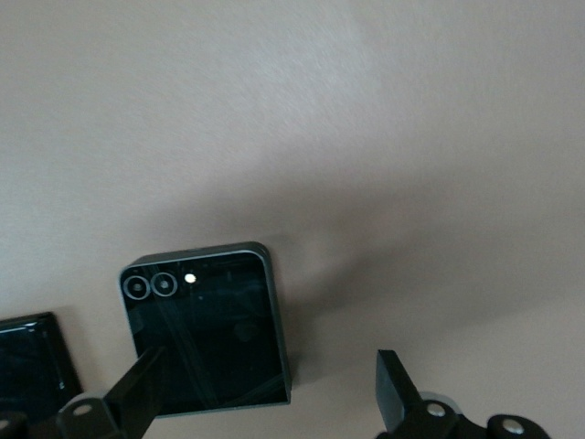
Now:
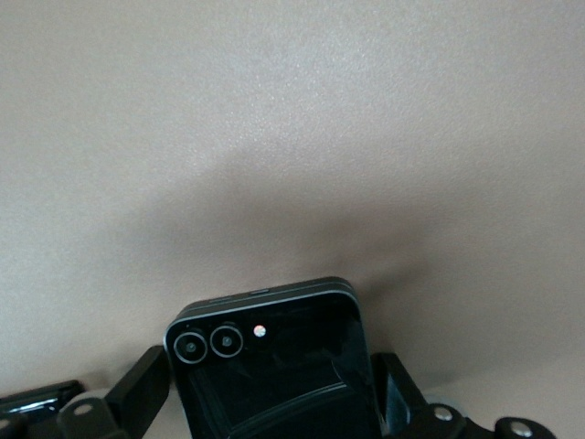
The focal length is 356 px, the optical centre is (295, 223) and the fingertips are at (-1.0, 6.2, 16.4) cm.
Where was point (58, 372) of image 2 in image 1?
[36, 305]
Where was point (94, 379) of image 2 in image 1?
[65, 311]
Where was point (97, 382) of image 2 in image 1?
[67, 314]
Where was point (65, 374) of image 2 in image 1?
[42, 306]
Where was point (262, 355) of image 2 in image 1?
[191, 296]
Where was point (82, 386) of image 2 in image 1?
[55, 316]
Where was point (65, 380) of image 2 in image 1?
[41, 312]
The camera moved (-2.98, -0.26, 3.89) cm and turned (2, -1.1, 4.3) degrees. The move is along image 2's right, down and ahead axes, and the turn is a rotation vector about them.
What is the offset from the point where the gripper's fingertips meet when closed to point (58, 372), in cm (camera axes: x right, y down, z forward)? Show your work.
In image 1: (36, 305)
Lens distortion: small
Corrected for the turn = (36, 305) rotated by (-2, 1.1, -4.3) degrees = (51, 336)
Shift in y = 336 - 372 = -36 px
Pixels from centre = 336 - 223 = 113 px
Depth = (focal length * move down - pixels from centre * move ahead) / shift = (356 * (-0.26) - 113 * 3.89) / (-36) = (-92.56 - 439.57) / (-36) = -532.13 / (-36) = 14.8 cm
Right of the camera ~ -10.0 cm
Down from the camera ~ 6.3 cm
From the fingertips = (right, down, depth) - fingertips = (-10.0, 6.3, 14.8) - (-1.0, 6.2, 16.4) = (-9.0, 0.1, -1.6) cm
Is that point where the fingertips would close? no
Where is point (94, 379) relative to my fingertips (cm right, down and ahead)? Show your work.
In image 1: (65, 311)
Lens distortion: small
Corrected for the turn = (65, 311) rotated by (-2, 1.1, -4.3) degrees = (80, 340)
Shift in y = 340 - 379 = -39 px
Pixels from centre = 340 - 223 = 117 px
Depth = (focal length * move down - pixels from centre * move ahead) / shift = (356 * (-0.26) - 117 * 3.89) / (-39) = (-92.56 - 455.13) / (-39) = -547.69 / (-39) = 14.0 cm
Right of the camera = (x - centre x) * depth / focal length = (94 - 295) * 14.0 / 356 = -7.9 cm
Down from the camera = (y - centre y) * depth / focal length = (379 - 223) * 14.0 / 356 = 6.1 cm
From the fingertips = (right, down, depth) - fingertips = (-7.9, 6.1, 14.0) - (-1.0, 6.2, 16.4) = (-6.9, -0.1, -2.4) cm
Is that point where the fingertips would close? no
